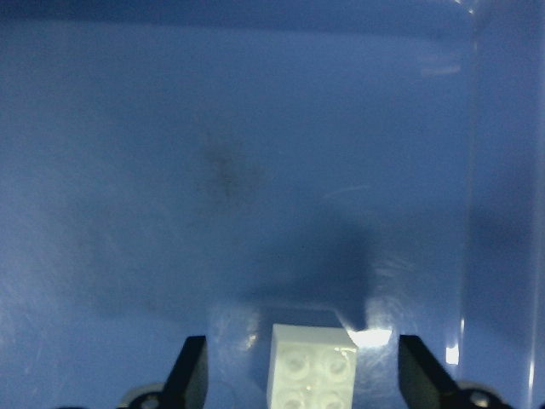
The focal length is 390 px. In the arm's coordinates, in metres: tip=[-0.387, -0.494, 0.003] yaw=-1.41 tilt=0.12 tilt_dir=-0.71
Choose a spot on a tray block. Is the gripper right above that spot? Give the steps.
Tray block: pixel (312, 370)
Where the gripper would land: (305, 347)
Error right in the image ≈ 0.001 m
Error up in the image ≈ -0.005 m
Image right, in the arm's axes = (cos(yaw), sin(yaw)) = (cos(-1.41), sin(-1.41)) = (0.160, -0.987)
Image up, in the arm's axes = (-sin(yaw), cos(yaw)) = (0.987, 0.160)
Move = error right × image right + error up × image up = 0.001 × (0.160, -0.987) + (-0.005) × (0.987, 0.160) = (-0.005, -0.002) m
New position = tip + move = (-0.387, -0.494) + (-0.005, -0.002) = (-0.392, -0.496) m
Length of the move = √((-0.005)² + (-0.002)²) = 0.005 m
Lined up (within 0.02 m)? 0.005 < 0.02, so yes
